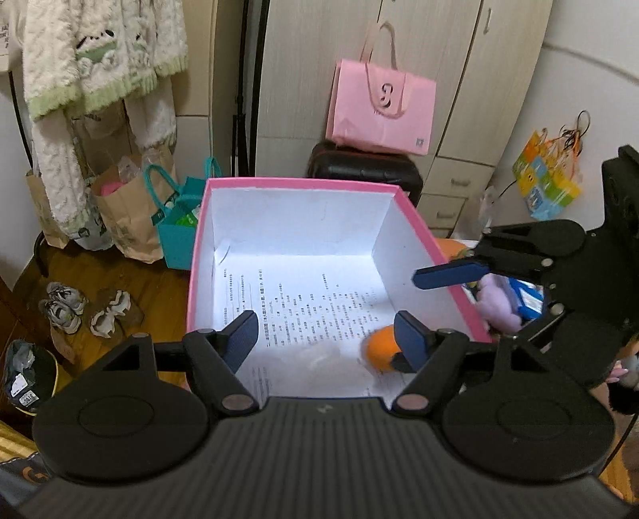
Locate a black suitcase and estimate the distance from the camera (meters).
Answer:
(364, 168), 0.863 meters

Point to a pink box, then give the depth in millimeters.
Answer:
(304,185), 297 millimeters

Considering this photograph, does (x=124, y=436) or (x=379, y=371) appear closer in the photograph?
(x=124, y=436)

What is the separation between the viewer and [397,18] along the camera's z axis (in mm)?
705

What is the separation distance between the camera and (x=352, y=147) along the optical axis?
2.950ft

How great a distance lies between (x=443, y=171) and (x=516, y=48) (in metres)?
0.632

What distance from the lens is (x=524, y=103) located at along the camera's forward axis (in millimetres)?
944

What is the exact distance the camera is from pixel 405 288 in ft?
1.000

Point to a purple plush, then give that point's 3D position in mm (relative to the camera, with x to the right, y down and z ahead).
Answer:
[497, 304], at (211, 70, 311)

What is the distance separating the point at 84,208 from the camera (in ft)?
1.993

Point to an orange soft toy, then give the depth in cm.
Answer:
[380, 349], 26.1 cm

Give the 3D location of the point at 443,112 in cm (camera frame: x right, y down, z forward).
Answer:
(44.5, -49.2, 95.8)

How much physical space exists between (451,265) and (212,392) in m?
0.181

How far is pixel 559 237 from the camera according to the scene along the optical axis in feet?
0.480

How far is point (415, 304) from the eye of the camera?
0.286 meters

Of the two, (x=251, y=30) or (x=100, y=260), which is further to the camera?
(x=100, y=260)

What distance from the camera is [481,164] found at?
114.1cm

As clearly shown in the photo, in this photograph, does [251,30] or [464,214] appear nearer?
[251,30]

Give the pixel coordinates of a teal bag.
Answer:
(180, 224)

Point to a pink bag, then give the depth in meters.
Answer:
(380,108), 0.817 meters

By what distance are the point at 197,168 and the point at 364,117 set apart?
0.700 metres

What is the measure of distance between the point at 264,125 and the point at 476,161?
0.878 m

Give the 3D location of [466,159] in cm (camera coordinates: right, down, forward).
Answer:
(60.2, -36.7, 111.4)
